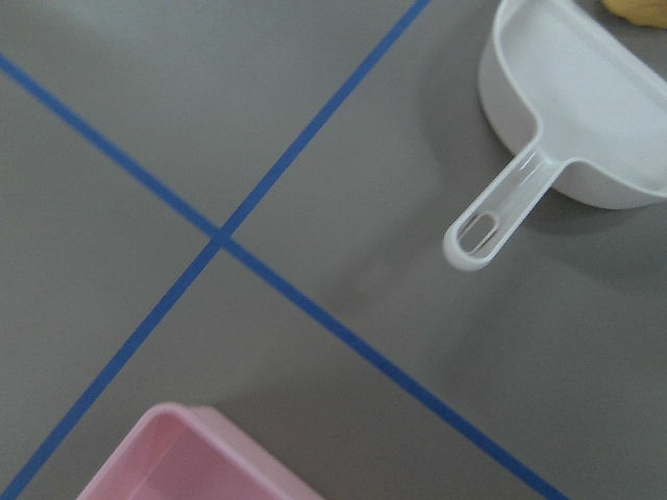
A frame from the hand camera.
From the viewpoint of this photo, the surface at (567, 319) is 0.38 m away.
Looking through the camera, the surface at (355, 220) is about 0.38 m away.
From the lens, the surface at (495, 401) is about 0.36 m away.
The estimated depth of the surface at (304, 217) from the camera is 0.38 m.
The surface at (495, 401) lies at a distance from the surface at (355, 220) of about 0.17 m.
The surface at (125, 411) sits 0.34 m from the camera.
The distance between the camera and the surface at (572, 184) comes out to 0.38 m.
